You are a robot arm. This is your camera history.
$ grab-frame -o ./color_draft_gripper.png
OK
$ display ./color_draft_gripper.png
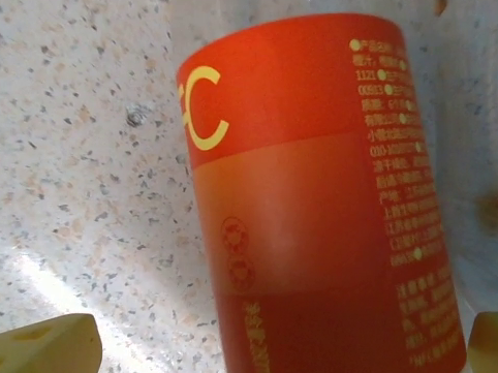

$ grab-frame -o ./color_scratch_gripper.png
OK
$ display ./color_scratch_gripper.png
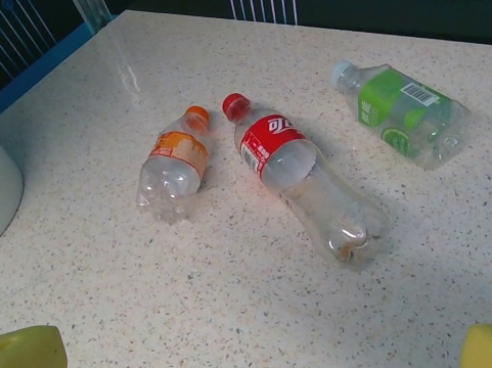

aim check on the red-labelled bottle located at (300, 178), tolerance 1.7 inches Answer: No
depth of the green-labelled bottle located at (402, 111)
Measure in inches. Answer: 14.7 inches
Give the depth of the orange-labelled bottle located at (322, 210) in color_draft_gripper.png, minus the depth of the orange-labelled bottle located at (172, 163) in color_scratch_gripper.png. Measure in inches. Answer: -12.4 inches
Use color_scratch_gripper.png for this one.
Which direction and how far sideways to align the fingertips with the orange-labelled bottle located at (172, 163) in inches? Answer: Left by 3.3 inches
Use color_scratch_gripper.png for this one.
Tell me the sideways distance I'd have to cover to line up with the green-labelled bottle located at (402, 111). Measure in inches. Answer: Right by 5.3 inches
